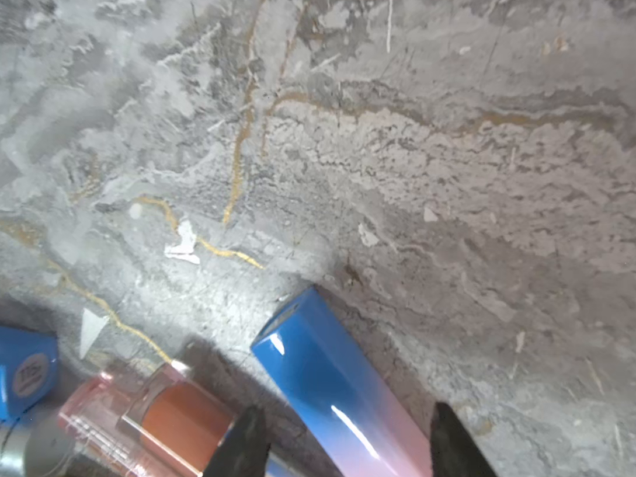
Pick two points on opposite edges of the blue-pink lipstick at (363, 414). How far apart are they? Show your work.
Physical span ≈ 2.5 cm
Edges: (321, 446), (392, 393)
Apparent span = √((392 − 321)² + (446 − 393)²) = 89 px
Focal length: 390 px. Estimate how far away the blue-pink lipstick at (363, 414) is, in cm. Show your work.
Depth = focal length × physical span / apparent span = 390 × 2.5 / 89 = 11.0 cm
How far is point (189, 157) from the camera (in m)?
0.12
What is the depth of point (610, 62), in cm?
10.4
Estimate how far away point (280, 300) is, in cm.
12.8
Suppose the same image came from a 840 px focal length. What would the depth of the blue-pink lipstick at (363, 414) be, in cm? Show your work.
Depth = focal length × physical span / apparent span = 840 × 2.5 / 89 = 23.6 cm
